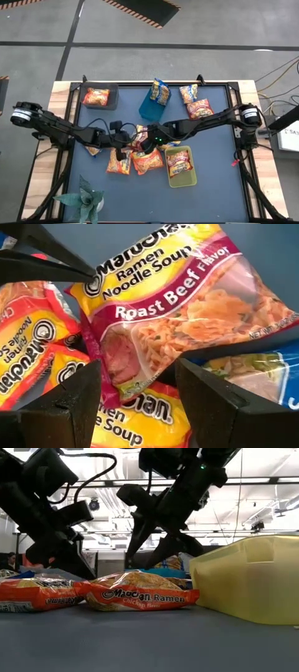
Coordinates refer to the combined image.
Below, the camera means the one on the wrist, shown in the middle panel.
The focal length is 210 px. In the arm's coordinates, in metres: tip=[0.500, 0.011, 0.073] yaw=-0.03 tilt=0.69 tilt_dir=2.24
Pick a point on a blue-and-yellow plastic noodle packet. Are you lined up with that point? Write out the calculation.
Blue-and-yellow plastic noodle packet: pixel (263, 370)
Where the gripper would land if lowered vertically: (154, 369)
Offset right in the picture ≈ 0.057 m
Offset up in the picture ≈ 0.001 m
Picture right, in the arm's axes = (cos(yaw), sin(yaw)) = (cos(-0.03), sin(-0.03)) = (1.000, -0.030)
Picture up, in the arm's axes = (-sin(yaw), cos(yaw)) = (0.030, 1.000)
Move = offset right × picture right + offset up × picture up = 0.057 × (1.000, -0.030) + 0.001 × (0.030, 1.000) = (0.057, -0.001) m
Target = tip + move = (0.500, 0.011) + (0.057, -0.001) = (0.557, 0.010) m
Distance to move = √(0.057² + (-0.001)²) = 0.057 m
Lined up (within 0.02 m)? 0.057 ≥ 0.02, so no
